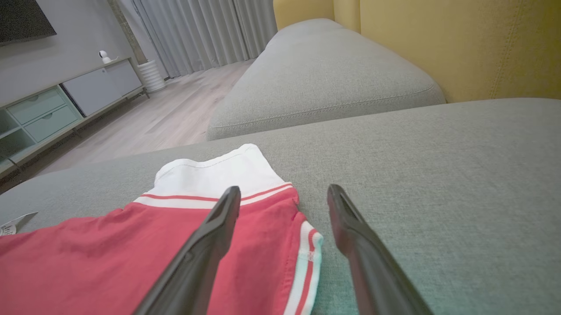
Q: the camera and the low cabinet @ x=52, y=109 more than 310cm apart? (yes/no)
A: no
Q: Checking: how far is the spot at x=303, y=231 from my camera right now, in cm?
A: 14cm
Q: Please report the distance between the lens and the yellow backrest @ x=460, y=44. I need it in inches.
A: 16in
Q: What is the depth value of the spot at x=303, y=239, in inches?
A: 5in
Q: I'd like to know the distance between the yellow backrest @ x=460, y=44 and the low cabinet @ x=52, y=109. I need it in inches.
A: 100in
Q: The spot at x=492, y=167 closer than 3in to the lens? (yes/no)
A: no
